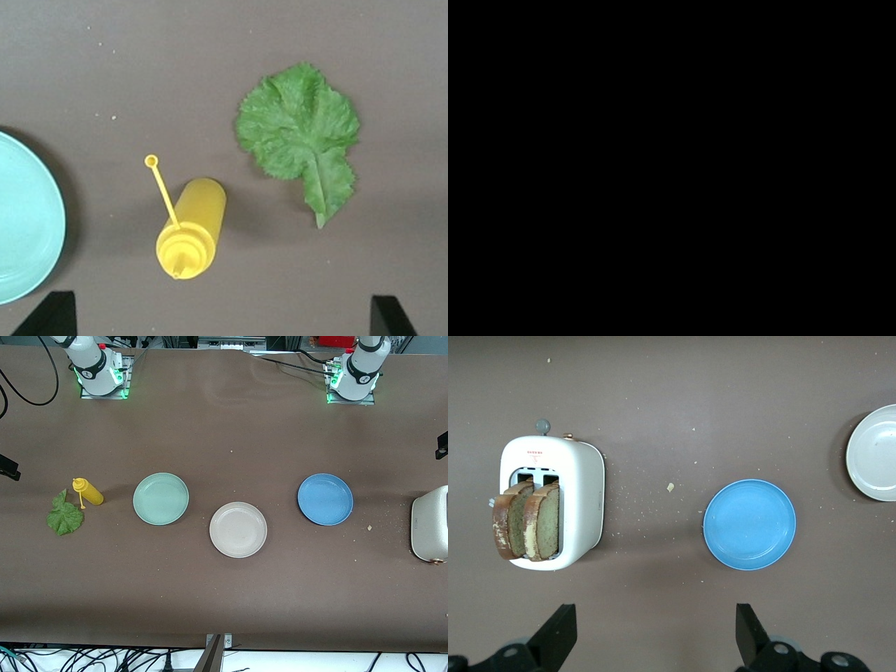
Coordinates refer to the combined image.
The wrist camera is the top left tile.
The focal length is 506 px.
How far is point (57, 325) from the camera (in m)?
0.14
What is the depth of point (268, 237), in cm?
55.1
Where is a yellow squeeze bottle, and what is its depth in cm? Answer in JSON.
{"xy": [194, 228], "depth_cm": 40.7}
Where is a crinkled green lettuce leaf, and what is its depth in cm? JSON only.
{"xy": [301, 126], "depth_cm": 52.3}
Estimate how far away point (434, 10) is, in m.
0.51
